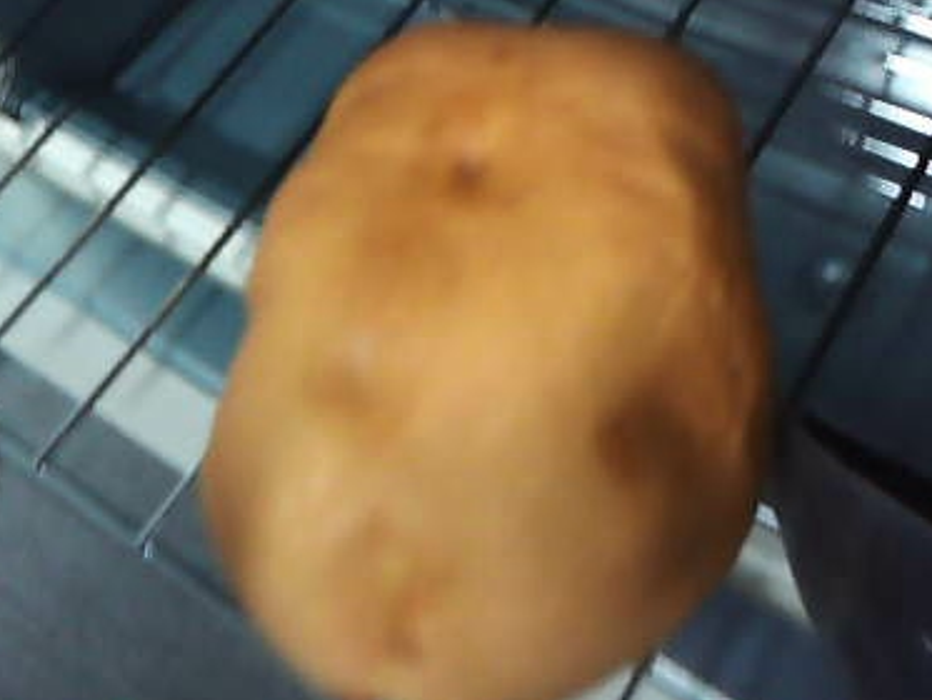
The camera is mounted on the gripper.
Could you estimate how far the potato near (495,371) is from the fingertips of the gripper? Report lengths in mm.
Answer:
26 millimetres
